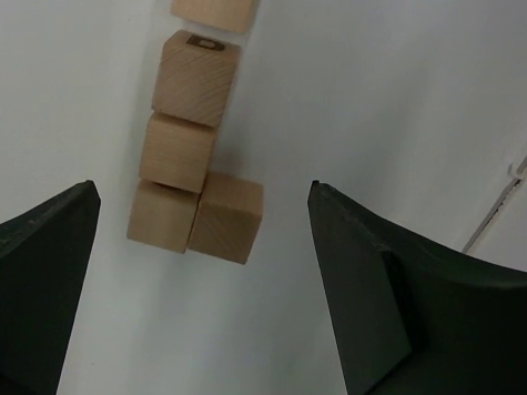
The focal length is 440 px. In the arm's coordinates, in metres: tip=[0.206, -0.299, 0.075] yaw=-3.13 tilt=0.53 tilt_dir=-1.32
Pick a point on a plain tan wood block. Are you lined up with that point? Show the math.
Plain tan wood block: pixel (178, 147)
Where the gripper would land: (216, 150)
Error right in the image ≈ -0.017 m
Error up in the image ≈ 0.001 m
Image right, in the arm's axes = (cos(yaw), sin(yaw)) = (cos(-3.13), sin(-3.13)) = (-1.000, -0.012)
Image up, in the arm's axes = (-sin(yaw), cos(yaw)) = (0.012, -1.000)
Move = error right × image right + error up × image up = -0.017 × (-1.000, -0.012) + 0.001 × (0.012, -1.000) = (0.017, -0.001) m
Goal = tip + move = (0.206, -0.299) + (0.017, -0.001) = (0.223, -0.300) m
Length of the move = √(0.017² + (-0.001)²) = 0.017 m
Lined up (within 0.02 m)? 0.017 < 0.02, so yes
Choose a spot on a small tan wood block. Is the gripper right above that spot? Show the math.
Small tan wood block: pixel (163, 213)
Where the gripper would land: (216, 150)
Error right in the image ≈ -0.025 m
Error up in the image ≈ -0.033 m
Image right, in the arm's axes = (cos(yaw), sin(yaw)) = (cos(-3.13), sin(-3.13)) = (-1.000, -0.012)
Image up, in the arm's axes = (-sin(yaw), cos(yaw)) = (0.012, -1.000)
Move = error right × image right + error up × image up = -0.025 × (-1.000, -0.012) + (-0.033) × (0.012, -1.000) = (0.025, 0.033) m
Goal = tip + move = (0.206, -0.299) + (0.025, 0.033) = (0.231, -0.266) m
Length of the move = √(0.025² + 0.033²) = 0.041 m
Lined up (within 0.02 m)? 0.041 ≥ 0.02, so no
